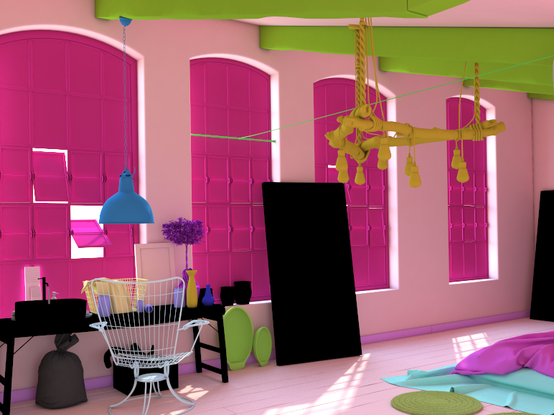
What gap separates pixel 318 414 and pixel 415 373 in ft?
5.23

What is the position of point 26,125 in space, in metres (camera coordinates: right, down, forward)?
(-2.51, -0.83, 6.57)

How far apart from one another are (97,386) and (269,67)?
13.9 feet

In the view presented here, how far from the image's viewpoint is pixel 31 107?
21.6 feet

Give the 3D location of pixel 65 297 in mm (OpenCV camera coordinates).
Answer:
(-2192, 941, 6718)

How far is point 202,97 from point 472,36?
139 inches

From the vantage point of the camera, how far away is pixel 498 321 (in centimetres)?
1033

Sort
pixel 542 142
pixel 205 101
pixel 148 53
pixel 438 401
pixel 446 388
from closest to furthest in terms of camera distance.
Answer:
pixel 438 401, pixel 446 388, pixel 148 53, pixel 205 101, pixel 542 142

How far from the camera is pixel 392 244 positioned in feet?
30.3

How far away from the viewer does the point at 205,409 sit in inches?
226

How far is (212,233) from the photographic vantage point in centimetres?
769

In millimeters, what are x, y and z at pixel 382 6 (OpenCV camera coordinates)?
(527, -1009, 3184)

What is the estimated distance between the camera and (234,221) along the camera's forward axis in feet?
25.8

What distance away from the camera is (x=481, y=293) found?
33.3 feet

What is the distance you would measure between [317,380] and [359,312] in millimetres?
2155

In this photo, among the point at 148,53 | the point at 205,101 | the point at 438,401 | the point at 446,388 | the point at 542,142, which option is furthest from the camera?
the point at 542,142

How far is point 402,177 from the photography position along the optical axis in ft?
30.3

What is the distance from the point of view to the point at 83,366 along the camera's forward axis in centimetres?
658

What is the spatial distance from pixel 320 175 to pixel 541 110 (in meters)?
4.80

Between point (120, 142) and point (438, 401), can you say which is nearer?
point (438, 401)

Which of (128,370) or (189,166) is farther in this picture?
(189,166)

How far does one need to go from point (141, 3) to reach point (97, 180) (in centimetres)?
206

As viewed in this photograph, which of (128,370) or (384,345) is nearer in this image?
(128,370)
